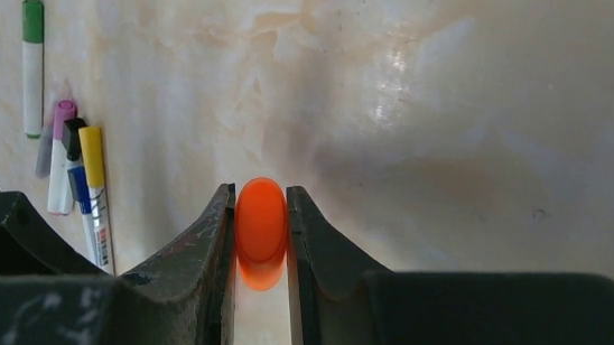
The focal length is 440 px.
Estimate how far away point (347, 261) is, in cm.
8.2
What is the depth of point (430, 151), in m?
0.122
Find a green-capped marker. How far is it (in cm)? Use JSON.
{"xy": [33, 64], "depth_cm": 32.6}
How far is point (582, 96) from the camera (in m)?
0.094
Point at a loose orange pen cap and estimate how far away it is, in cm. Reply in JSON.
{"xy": [260, 221], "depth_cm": 12.1}
